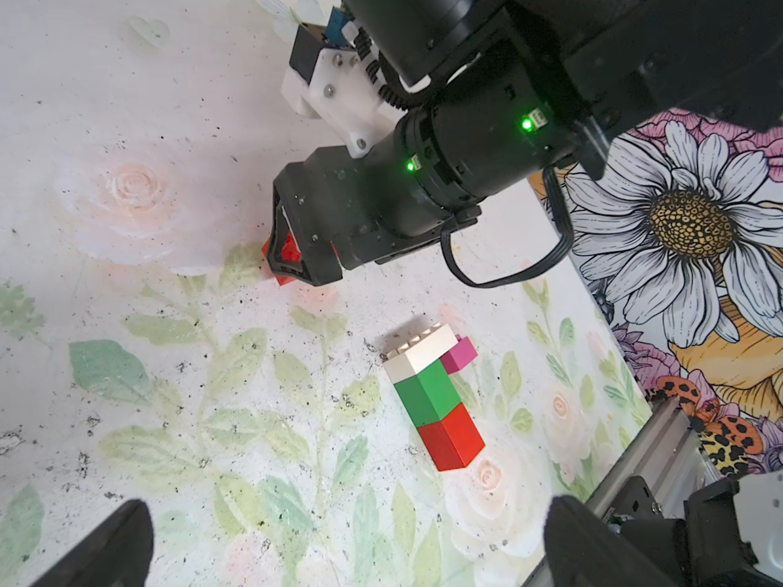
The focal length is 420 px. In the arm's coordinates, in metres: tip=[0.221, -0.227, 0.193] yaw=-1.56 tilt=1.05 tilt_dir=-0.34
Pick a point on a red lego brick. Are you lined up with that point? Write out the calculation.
Red lego brick: pixel (452, 440)
Spot straight below the gripper: (180, 524)
Gap right in the image ≈ 0.191 m
Gap up in the image ≈ 0.055 m
Image right, in the arm's axes = (cos(yaw), sin(yaw)) = (cos(-1.56), sin(-1.56)) = (0.011, -1.000)
Image up, in the arm's axes = (-sin(yaw), cos(yaw)) = (1.000, 0.011)
Move = gap right × image right + gap up × image up = 0.191 × (0.011, -1.000) + 0.055 × (1.000, 0.011) = (0.057, -0.190) m
New position = tip + move = (0.221, -0.227) + (0.057, -0.190) = (0.278, -0.417) m
Length of the move = √(0.057² + (-0.190)²) = 0.198 m
Lined up (within 0.02 m)? 0.198 ≥ 0.02, so no
